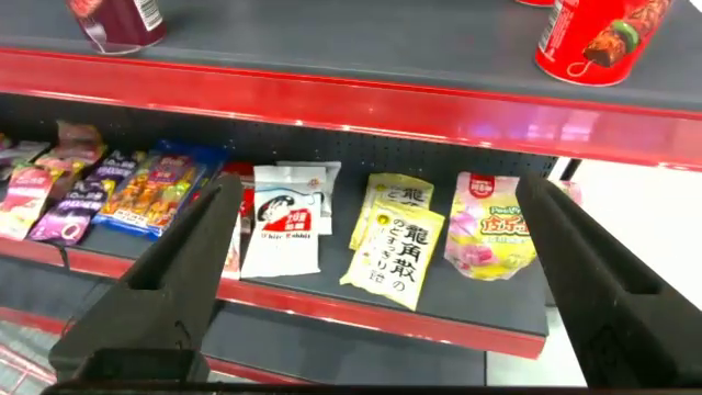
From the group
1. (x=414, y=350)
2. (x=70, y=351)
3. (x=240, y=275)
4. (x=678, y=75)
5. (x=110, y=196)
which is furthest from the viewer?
(x=414, y=350)

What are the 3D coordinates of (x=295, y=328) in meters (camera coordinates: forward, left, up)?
(0.976, 0.154, -0.349)

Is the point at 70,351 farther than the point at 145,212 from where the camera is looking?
No

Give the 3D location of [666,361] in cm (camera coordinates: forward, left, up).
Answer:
(6.7, -5.7, -3.0)

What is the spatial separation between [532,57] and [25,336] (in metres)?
1.472

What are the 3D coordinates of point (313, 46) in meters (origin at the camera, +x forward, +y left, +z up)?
(0.299, 0.033, 0.126)

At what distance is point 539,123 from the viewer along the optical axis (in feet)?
0.831

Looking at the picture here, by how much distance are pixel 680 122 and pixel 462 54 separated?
0.491 feet

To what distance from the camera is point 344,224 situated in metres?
0.689

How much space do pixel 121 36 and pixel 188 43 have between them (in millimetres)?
49

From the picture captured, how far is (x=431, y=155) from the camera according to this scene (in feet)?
2.330

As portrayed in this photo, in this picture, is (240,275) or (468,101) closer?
(468,101)

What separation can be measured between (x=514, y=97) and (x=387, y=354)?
2.704ft

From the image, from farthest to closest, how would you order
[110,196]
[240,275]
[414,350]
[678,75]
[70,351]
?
[414,350], [110,196], [240,275], [678,75], [70,351]

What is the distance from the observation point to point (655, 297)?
0.078 m

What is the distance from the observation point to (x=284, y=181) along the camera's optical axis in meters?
0.692

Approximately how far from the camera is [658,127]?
24.1 cm

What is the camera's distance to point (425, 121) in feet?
0.871

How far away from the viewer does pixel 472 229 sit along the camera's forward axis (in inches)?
21.39

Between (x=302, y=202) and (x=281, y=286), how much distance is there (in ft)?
0.513

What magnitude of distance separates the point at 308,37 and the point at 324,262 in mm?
412

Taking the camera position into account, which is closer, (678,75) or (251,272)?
(678,75)

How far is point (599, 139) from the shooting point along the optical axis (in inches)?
9.88
